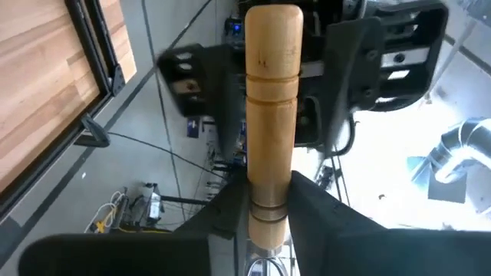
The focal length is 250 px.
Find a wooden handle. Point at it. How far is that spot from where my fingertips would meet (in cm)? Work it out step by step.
Where the fingertips would meet: pixel (267, 182), depth ≈ 10.9 cm
Wooden handle: pixel (273, 20), depth ≈ 6.9 cm
Forward = object depth - fingertip depth = 6.9 - 10.9 = -4.0 cm
Right of the fingertips ≈ -0.2 cm
Down from the fingertips ≈ -5.2 cm
Straight-line distance = sqrt(forward^2 + right^2 + down^2) = sqrt((-4.0)^2 + (-0.2)^2 + (-5.2)^2) = 6.6 cm
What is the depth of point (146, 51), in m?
2.637
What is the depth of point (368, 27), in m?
0.136
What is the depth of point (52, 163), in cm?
44.9
